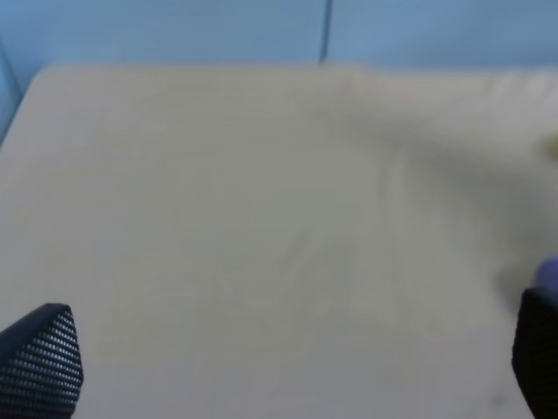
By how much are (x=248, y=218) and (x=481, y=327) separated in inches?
8.82

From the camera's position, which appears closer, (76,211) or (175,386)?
(175,386)

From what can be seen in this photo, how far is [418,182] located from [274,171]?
14.7 centimetres

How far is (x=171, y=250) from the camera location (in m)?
0.477

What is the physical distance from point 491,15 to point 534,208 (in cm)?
27.0

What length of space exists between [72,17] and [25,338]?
2.010 feet

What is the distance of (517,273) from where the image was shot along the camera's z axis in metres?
0.475

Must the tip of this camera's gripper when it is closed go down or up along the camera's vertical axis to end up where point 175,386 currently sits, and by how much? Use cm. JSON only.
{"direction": "down", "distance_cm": 10.2}

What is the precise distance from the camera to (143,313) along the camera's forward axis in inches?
17.09

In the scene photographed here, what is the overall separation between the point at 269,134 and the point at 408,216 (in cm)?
17.6

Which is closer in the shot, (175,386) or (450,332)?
(175,386)

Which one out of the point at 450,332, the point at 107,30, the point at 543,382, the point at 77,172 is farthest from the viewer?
the point at 107,30

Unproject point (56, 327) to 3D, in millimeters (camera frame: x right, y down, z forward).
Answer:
(-46, 24, 109)

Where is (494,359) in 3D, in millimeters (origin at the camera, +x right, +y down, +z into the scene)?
(167, 117, 422)

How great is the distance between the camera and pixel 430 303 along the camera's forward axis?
1.483 ft

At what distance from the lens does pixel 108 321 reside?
0.429 m

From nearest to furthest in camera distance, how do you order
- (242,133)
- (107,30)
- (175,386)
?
1. (175,386)
2. (242,133)
3. (107,30)

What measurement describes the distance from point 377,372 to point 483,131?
0.322 metres

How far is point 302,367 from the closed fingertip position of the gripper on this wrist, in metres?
0.305

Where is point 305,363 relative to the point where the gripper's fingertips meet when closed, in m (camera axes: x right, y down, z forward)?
(0.015, 0.090, 0.292)

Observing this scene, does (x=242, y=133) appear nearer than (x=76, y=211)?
No

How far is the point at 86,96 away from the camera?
614 millimetres

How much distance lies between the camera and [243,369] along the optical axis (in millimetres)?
407

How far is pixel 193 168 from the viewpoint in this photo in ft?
1.787

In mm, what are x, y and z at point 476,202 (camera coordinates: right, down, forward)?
(193, -9, 529)

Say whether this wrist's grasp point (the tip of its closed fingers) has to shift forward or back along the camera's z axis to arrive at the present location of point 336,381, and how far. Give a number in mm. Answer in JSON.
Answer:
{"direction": "forward", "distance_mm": 285}

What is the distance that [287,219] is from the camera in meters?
0.506
